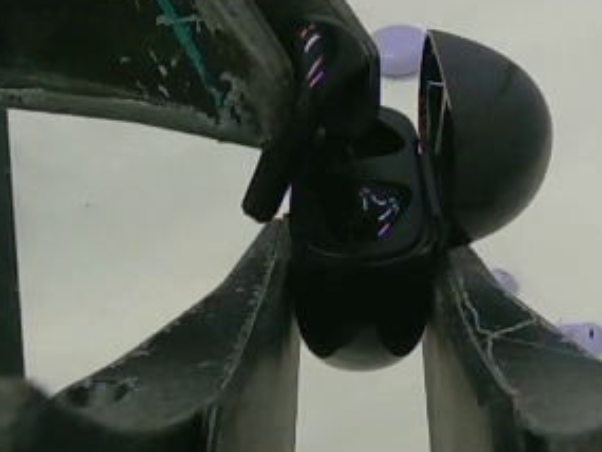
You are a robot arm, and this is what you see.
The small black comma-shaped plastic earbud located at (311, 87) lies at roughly 11.7 cm from the camera.
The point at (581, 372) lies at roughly 8.1 cm from the camera.
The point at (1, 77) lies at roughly 14.2 cm from the camera.
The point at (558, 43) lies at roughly 59.6 cm from the camera.
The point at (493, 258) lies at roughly 46.0 cm from the camera.
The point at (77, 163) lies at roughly 57.1 cm from the camera.
